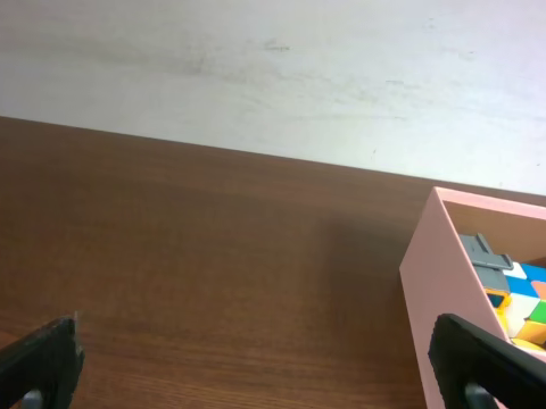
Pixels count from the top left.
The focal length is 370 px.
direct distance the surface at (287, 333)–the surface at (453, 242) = 15.0 cm
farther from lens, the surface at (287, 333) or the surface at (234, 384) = The surface at (287, 333)
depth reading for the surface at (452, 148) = 60.4 cm
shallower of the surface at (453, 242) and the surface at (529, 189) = The surface at (453, 242)
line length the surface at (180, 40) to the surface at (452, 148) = 45.7 cm
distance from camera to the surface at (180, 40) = 54.2 cm
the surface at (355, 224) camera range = 47.0 cm
